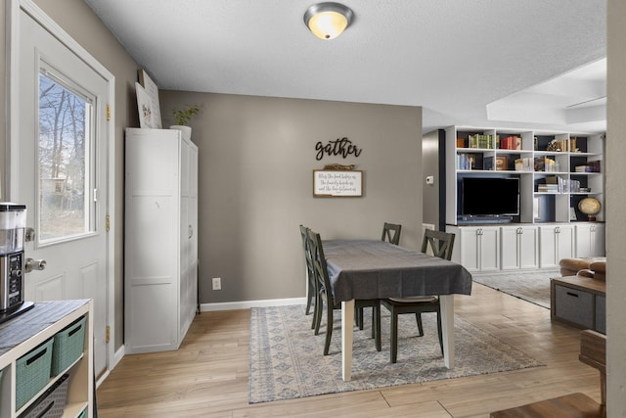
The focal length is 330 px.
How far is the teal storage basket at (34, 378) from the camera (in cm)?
99.8
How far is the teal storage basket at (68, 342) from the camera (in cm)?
117.0
